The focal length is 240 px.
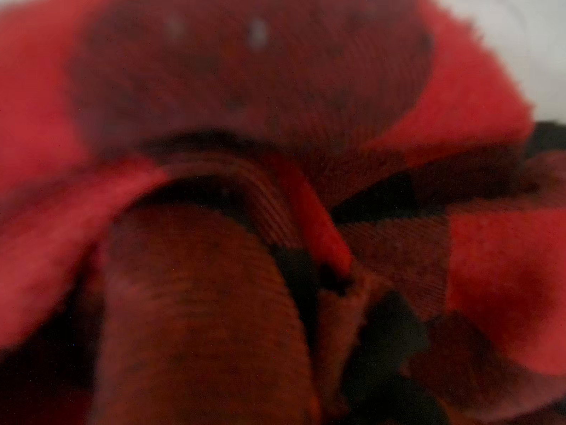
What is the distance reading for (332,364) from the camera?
0.060 meters

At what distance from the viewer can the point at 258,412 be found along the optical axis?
0.043 m

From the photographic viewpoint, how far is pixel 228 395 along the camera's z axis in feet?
0.140

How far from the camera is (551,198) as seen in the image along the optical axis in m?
0.060

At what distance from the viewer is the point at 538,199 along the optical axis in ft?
0.200

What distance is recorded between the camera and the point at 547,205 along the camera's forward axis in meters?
0.060
